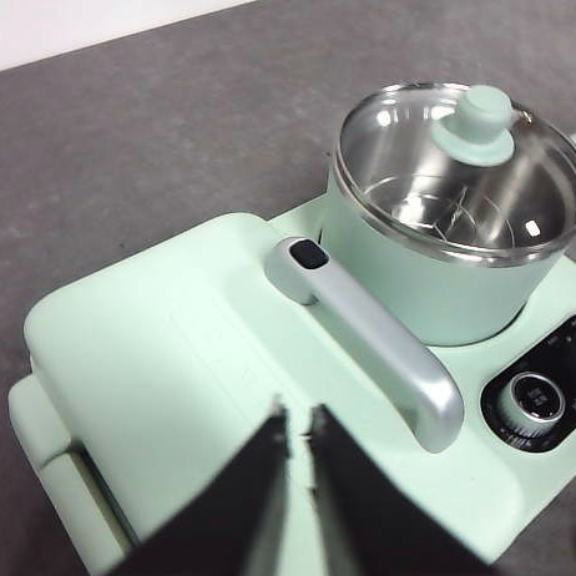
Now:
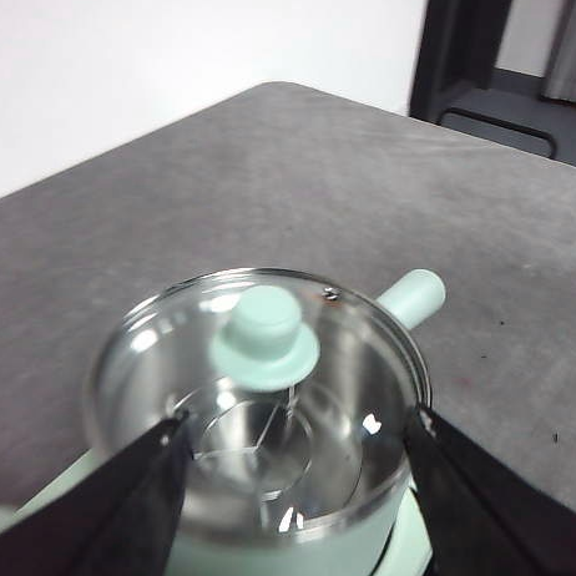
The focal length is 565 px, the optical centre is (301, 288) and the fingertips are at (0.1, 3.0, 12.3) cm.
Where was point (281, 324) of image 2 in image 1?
[498, 113]
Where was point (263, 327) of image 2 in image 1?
[483, 113]
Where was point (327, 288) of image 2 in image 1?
[524, 113]
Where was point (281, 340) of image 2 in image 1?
[493, 128]
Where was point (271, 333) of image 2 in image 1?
[488, 119]
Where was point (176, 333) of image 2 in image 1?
[400, 126]
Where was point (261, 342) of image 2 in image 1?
[478, 124]
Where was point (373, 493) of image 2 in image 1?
[532, 247]
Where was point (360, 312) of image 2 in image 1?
[543, 141]
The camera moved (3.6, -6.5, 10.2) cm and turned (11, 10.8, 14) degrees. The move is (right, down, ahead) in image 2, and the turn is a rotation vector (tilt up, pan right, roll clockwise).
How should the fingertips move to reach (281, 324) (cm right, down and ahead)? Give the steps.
Match in image 1: (498, 113)
Lens distortion: small
Without the rotation = (498, 113) rotated by (-11, -10.8, -14) degrees = (349, 204)
Parallax in y = 204 - 324 = -120 px
Pixels from centre = 204 - 288 = -84 px
Depth = (focal length × move down - pixels from centre × move ahead) / parallax = (565 × (-6.5) - (-84) × 10.2) / (-120) = (-3672.5 - (-856.8)) / (-120) = -2815.7 / (-120) = 23.5 cm
Right of the camera = (x - centre x) × depth / focal length = (281 - 301) × 23.5 / 565 = -0.8 cm
Down from the camera = (y - centre y) × depth / focal length = (324 - 288) × 23.5 / 565 = 1.5 cm
From the fingertips = (right, down, depth) - fingertips = (-0.8, 1.5, 23.5) - (0.1, 3.0, 12.3) = (-0.9, -1.5, 11.2) cm
Between the fingers? no
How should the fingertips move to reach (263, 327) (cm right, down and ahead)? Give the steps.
Match in image 1: (483, 113)
Lens distortion: small
Without the rotation = (483, 113) rotated by (-11, -10.8, -14) degrees = (336, 207)
Parallax in y = 207 - 327 = -120 px
Pixels from centre = 207 - 288 = -81 px
Depth = (focal length × move down - pixels from centre × move ahead) / parallax = (565 × (-6.5) - (-81) × 10.2) / (-120) = (-3672.5 - (-826.2)) / (-120) = -2846.3 / (-120) = 23.7 cm
Right of the camera = (x - centre x) × depth / focal length = (263 - 301) × 23.7 / 565 = -1.6 cm
Down from the camera = (y - centre y) × depth / focal length = (327 - 288) × 23.7 / 565 = 1.6 cm
From the fingertips = (right, down, depth) - fingertips = (-1.6, 1.6, 23.7) - (0.1, 3.0, 12.3) = (-1.7, -1.4, 11.4) cm
Between the fingers? no
